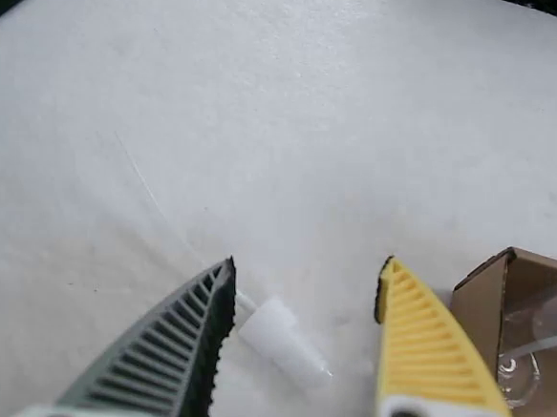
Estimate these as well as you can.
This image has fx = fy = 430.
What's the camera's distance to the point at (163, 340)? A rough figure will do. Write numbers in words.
Ninety-six millimetres.
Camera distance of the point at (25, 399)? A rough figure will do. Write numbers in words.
One hundred seventy-seven millimetres.
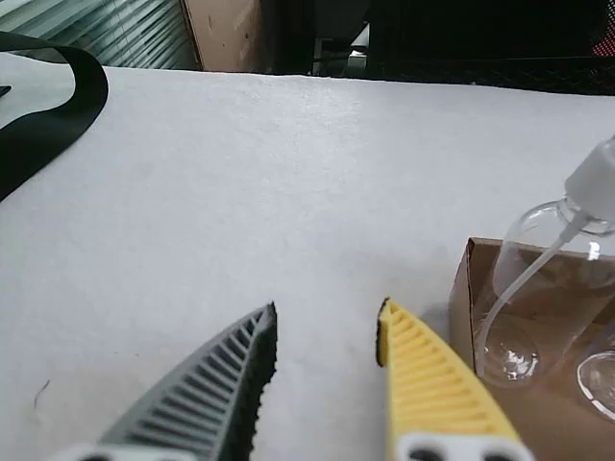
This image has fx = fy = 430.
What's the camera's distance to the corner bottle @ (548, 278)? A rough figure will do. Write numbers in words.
One hundred seventy-one millimetres.
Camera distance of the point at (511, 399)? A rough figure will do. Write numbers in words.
Two hundred twenty-five millimetres.
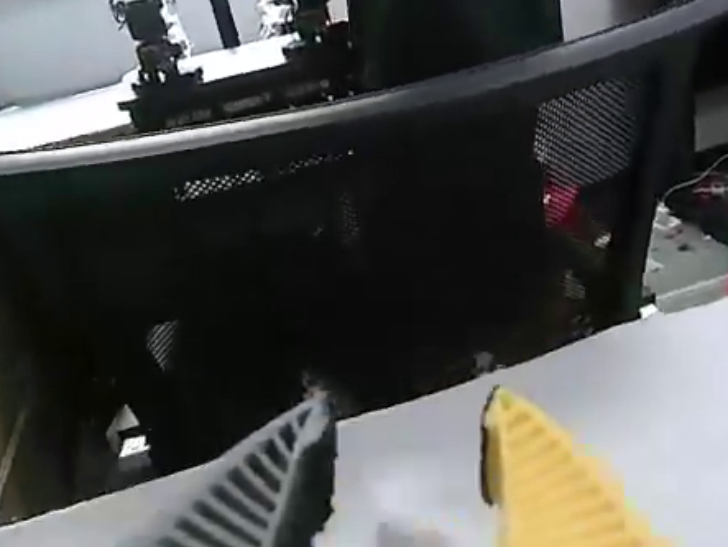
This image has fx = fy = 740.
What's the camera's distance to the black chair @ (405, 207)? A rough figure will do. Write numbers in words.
Four hundred eighty-seven millimetres.
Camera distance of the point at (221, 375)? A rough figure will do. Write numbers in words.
Five hundred seventy-five millimetres.
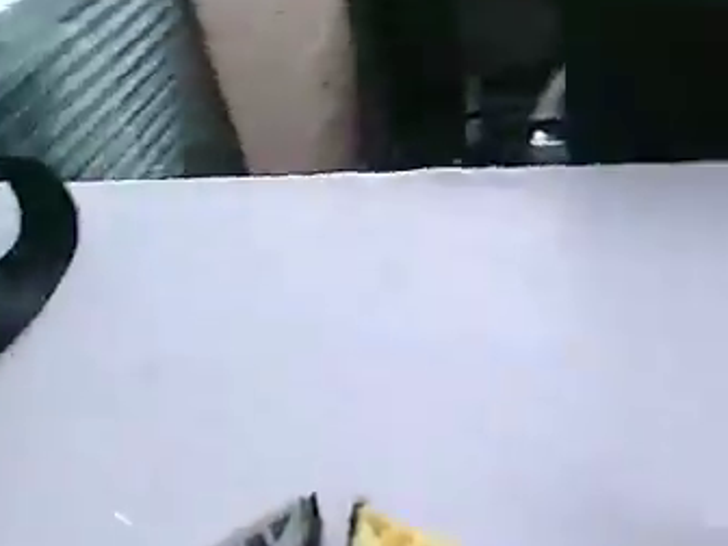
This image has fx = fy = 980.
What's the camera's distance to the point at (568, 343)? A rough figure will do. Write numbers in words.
Three hundred sixty-nine millimetres.
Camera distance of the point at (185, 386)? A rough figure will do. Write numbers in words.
Three hundred eighty-eight millimetres.
